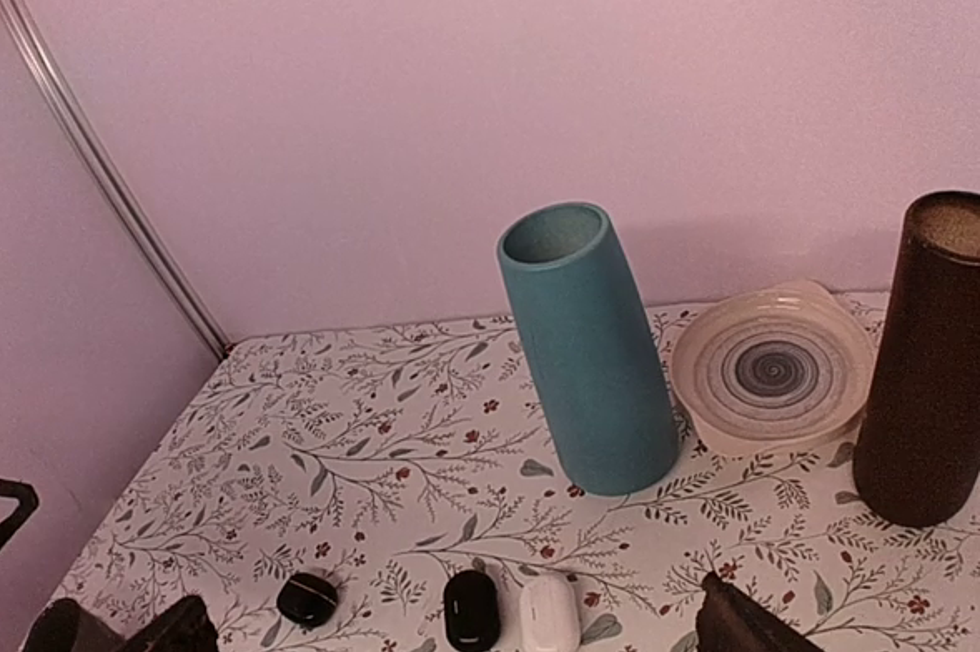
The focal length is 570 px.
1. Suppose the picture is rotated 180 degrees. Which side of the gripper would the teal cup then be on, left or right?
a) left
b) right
a)
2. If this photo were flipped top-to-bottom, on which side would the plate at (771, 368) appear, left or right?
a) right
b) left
a)
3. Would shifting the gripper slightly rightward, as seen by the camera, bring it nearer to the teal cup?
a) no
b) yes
b)
